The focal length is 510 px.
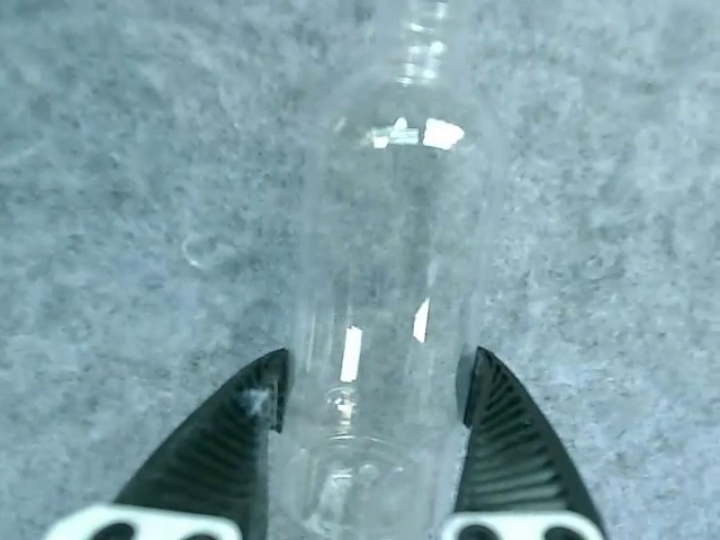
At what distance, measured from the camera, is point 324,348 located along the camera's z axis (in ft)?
0.415

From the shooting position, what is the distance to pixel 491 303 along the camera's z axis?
0.135 m

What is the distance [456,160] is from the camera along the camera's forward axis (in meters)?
0.122

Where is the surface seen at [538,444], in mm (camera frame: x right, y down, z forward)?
(30, 31, 91)

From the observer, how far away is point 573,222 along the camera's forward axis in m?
0.132

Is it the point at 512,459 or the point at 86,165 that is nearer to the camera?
the point at 512,459

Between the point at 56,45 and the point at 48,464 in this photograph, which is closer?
the point at 56,45

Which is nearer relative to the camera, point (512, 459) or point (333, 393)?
point (512, 459)

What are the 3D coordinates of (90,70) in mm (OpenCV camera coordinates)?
(-61, -43, 110)

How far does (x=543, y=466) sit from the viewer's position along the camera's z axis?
87mm

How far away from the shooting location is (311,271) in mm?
127

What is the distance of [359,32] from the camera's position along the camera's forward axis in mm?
115

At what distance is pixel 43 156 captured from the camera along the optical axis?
0.113 m

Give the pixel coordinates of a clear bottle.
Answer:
(388, 225)

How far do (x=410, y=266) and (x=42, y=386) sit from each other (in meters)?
0.097

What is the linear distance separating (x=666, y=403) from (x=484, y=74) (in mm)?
108

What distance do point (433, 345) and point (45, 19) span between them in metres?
0.114

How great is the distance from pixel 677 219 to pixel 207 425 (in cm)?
12.6
